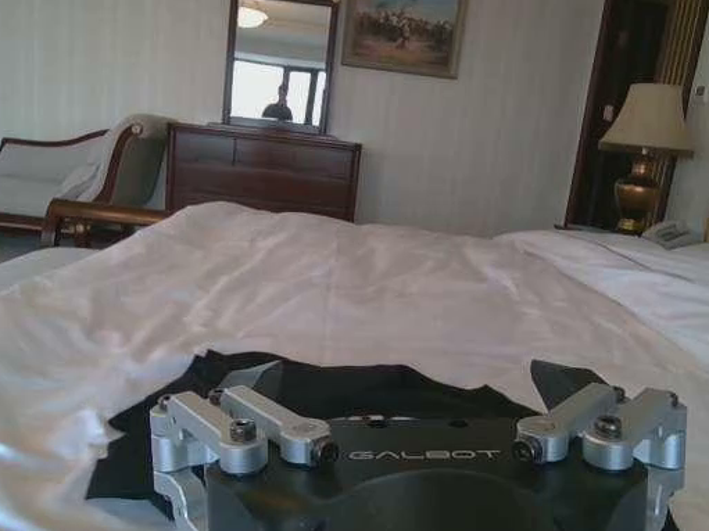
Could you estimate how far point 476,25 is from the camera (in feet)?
11.589

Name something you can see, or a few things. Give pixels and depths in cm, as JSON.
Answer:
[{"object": "shirt", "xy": [348, 391], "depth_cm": 55.7}]

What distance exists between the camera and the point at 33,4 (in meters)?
3.448

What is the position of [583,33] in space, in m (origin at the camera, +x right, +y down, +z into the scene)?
(1.550, -1.569, 3.556)

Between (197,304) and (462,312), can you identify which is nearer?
(197,304)

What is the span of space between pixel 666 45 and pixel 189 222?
262.6 centimetres

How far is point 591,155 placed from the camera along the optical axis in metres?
3.580

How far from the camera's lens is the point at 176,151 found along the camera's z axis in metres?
3.233

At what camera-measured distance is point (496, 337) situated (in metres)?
0.877

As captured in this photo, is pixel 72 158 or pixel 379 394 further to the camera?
pixel 72 158

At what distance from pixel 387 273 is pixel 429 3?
2.909 m

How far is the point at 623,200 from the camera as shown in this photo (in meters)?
2.543

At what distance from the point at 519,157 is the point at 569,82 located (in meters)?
0.605

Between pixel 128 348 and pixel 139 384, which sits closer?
pixel 139 384

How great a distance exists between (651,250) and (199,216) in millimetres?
1223

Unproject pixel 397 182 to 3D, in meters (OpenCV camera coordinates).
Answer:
(0.302, -0.580, 3.763)

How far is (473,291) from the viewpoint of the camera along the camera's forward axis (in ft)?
3.614

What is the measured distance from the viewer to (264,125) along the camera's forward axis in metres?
3.630
